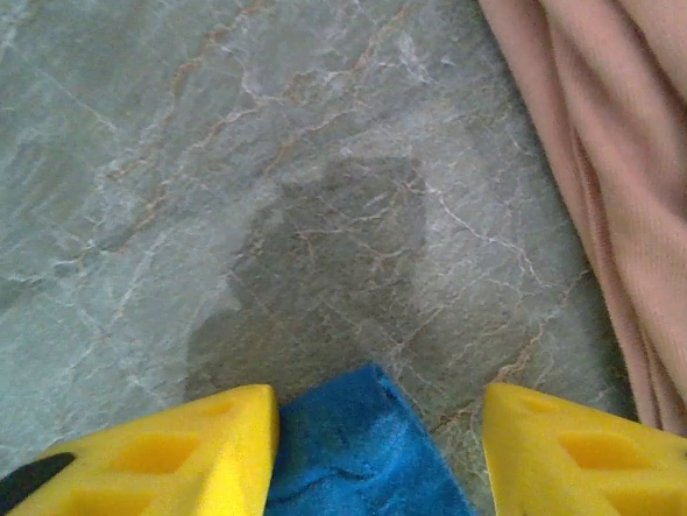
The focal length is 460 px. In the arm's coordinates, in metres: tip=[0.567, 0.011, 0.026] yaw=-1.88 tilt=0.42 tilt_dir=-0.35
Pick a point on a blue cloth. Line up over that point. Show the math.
Blue cloth: pixel (358, 454)
Spot straight below the gripper: (379, 403)
Gap right in the image: about -0.004 m
Gap up in the image: about -0.008 m
Image right, in the arm's axes = (cos(yaw), sin(yaw)) = (cos(-1.88), sin(-1.88)) = (-0.304, -0.953)
Image up, in the arm's axes = (-sin(yaw), cos(yaw)) = (0.953, -0.304)
Move = gap right * image right + gap up * image up = -0.004 * (-0.304, -0.953) + (-0.008) * (0.953, -0.304) = (-0.006, 0.006) m
New position = tip + move = (0.567, 0.011) + (-0.006, 0.006) = (0.561, 0.017) m
Length of the move = sqrt((-0.006)^2 + 0.006^2) = 0.008 m
Already lined up (within 0.02 m)? 0.008 < 0.02, so yes
